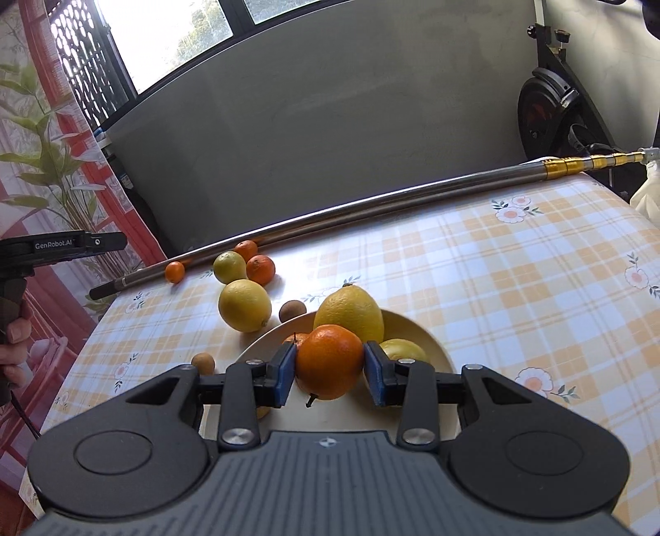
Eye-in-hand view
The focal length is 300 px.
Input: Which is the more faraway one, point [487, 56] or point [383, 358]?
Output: point [487, 56]
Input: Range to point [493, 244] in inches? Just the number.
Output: 11.8
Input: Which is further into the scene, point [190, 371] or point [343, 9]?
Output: point [343, 9]
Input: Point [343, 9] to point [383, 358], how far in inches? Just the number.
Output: 54.3
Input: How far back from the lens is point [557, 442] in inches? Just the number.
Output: 1.7
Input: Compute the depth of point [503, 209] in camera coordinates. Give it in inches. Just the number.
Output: 13.3
